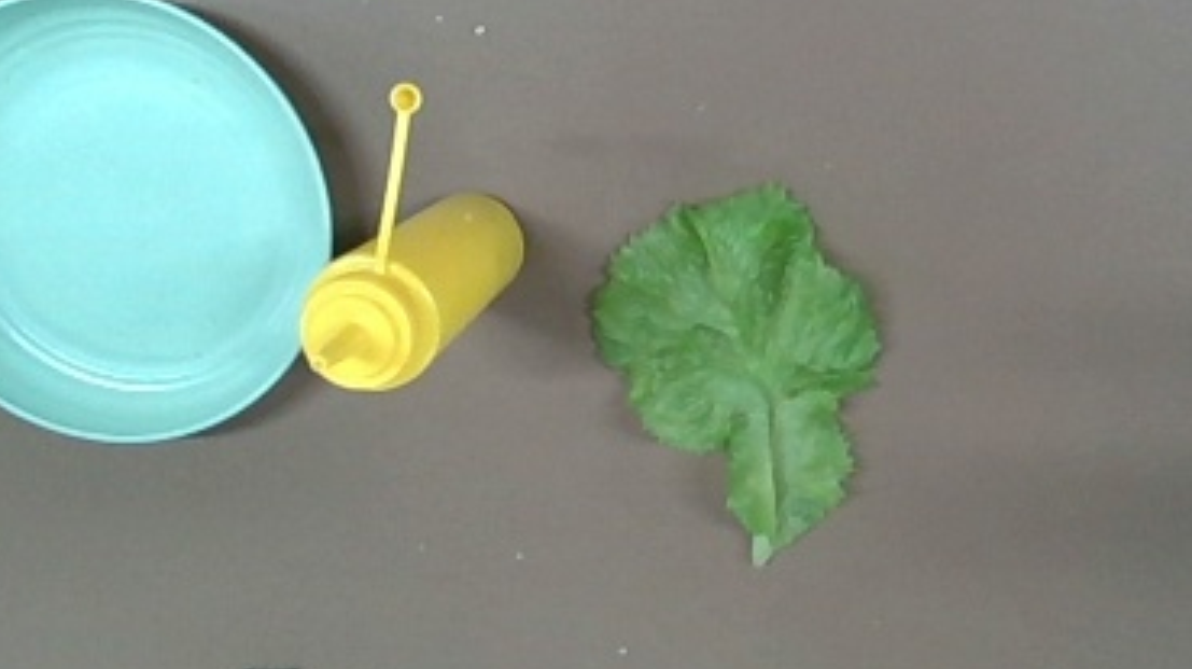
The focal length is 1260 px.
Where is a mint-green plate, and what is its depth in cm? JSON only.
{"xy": [101, 198], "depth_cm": 55.1}
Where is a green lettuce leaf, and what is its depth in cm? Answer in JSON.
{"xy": [741, 337], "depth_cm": 55.0}
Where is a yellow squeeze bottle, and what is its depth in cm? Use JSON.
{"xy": [395, 298], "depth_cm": 40.7}
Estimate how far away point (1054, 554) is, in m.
0.578
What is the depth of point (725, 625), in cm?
59.0
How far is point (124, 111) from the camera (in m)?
0.543
